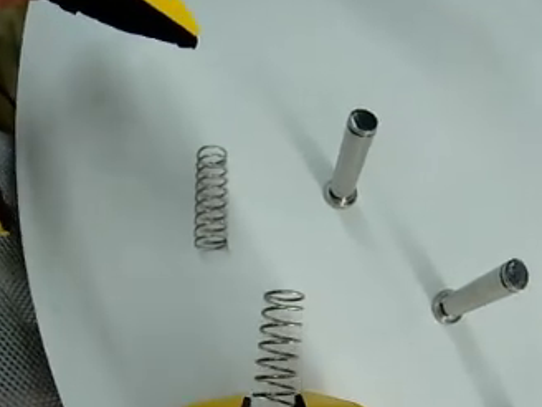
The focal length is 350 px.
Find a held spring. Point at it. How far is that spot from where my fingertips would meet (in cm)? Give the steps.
Where the fingertips would meet: pixel (272, 403), depth ≈ 12.5 cm
Held spring: pixel (281, 348), depth ≈ 14.7 cm
Forward = object depth − fingertip depth = 14.7 − 12.5 = 2.2 cm
Right of the fingertips ≈ 0.4 cm
Down from the fingertips ≈ -1.6 cm
Total distance = √(forward² + right² + down²) = √(2.2² + 0.4² + (-1.6)²) = 2.7 cm
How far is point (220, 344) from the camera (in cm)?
14.8
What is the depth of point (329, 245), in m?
0.163
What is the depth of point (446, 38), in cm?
22.7
